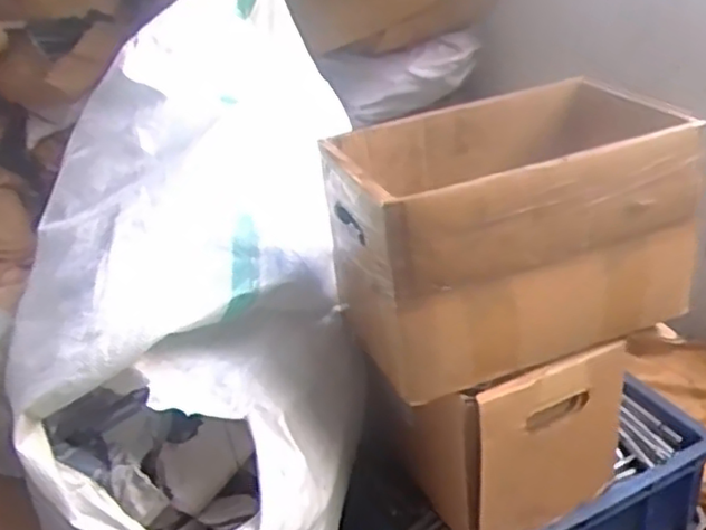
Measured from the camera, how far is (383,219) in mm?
620

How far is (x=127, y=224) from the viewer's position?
0.763 meters

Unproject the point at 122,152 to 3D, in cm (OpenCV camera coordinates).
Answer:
(-26.4, -12.9, 88.5)

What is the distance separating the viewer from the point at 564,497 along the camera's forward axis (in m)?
0.812

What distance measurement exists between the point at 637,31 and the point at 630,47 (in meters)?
0.026

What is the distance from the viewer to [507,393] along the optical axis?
68.9 centimetres

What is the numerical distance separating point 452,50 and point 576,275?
2.709 ft

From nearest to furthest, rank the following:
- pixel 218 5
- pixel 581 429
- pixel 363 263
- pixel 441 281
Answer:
pixel 441 281
pixel 363 263
pixel 581 429
pixel 218 5

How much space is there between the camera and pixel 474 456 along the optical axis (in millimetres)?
711

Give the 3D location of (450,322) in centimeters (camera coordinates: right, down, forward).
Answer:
(8.2, 4.9, 64.3)

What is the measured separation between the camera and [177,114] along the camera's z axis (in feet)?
3.085

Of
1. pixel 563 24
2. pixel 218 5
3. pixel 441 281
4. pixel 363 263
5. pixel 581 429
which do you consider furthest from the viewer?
pixel 563 24

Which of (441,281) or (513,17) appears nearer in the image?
(441,281)

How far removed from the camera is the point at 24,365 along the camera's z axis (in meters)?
0.696

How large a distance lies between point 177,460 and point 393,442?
0.238 metres

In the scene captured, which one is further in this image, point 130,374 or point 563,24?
point 563,24

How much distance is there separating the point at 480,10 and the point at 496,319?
856 millimetres

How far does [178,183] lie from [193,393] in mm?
247

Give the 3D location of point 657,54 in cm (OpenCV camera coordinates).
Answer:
(47.4, -32.8, 118.0)

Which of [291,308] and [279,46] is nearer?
[291,308]

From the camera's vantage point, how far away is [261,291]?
0.736m

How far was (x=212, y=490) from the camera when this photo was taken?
0.762 m

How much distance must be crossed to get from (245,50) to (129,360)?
537mm
